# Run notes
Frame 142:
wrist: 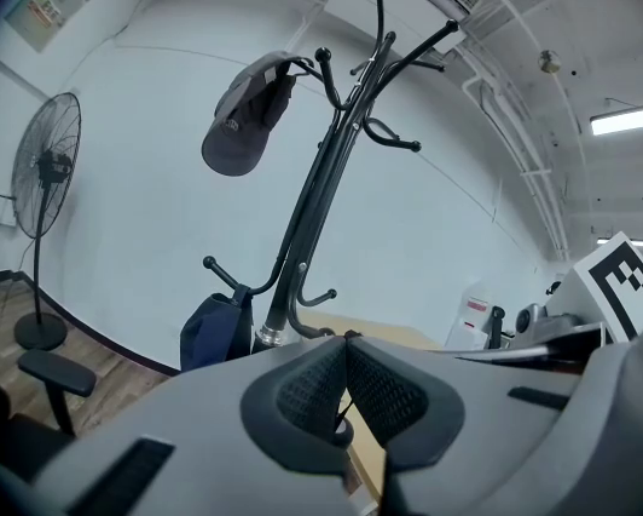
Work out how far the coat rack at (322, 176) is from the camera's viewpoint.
~26.9 cm
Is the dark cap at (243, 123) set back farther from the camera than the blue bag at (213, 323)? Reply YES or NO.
YES
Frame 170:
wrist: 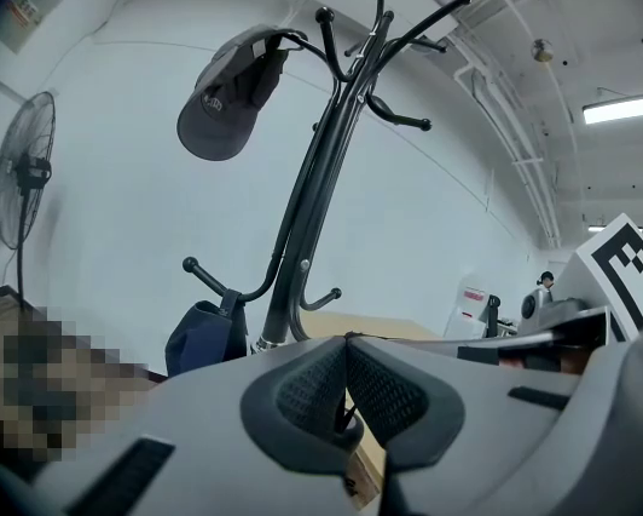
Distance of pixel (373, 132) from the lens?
~112.2 cm
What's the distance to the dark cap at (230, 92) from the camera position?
~24.5 cm
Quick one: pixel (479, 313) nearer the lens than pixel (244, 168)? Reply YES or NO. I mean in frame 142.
NO
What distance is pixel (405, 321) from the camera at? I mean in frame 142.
~141.0 cm
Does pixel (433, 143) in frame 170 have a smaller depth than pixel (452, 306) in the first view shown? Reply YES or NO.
YES
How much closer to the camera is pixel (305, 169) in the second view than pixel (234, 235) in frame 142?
76.7 cm
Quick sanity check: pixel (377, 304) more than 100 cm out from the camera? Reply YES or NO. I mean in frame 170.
YES
